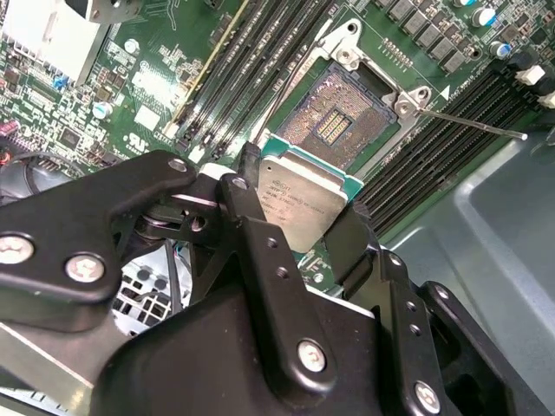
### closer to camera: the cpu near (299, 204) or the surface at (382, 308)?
the surface at (382, 308)

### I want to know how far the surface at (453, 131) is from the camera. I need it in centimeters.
about 20.7 centimeters

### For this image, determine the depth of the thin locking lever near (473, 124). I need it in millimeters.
about 157 millimeters

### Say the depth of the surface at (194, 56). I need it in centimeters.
about 19.6 centimeters

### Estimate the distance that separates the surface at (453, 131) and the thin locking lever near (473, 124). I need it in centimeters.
about 5.3 centimeters

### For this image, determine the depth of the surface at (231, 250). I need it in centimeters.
about 9.2 centimeters

